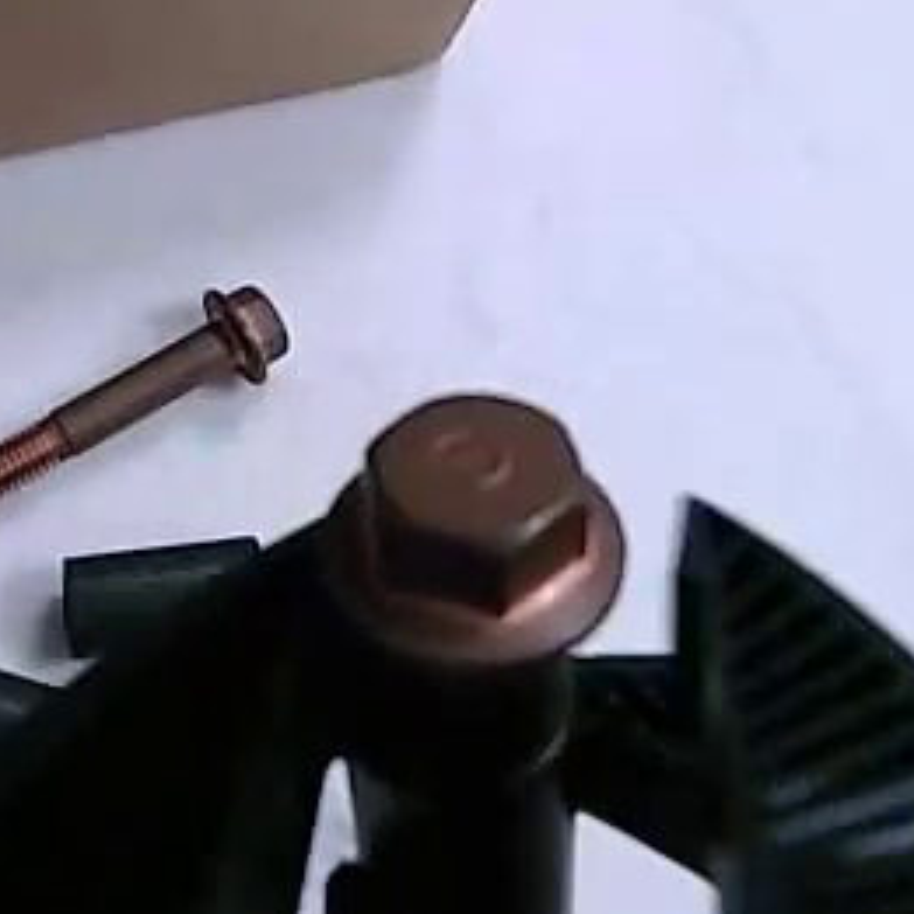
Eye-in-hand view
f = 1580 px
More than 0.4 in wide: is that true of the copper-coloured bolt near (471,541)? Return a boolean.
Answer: true
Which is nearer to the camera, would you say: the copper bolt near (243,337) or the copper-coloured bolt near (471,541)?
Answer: copper-coloured bolt
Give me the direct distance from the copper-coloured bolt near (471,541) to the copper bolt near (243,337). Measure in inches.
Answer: 8.0
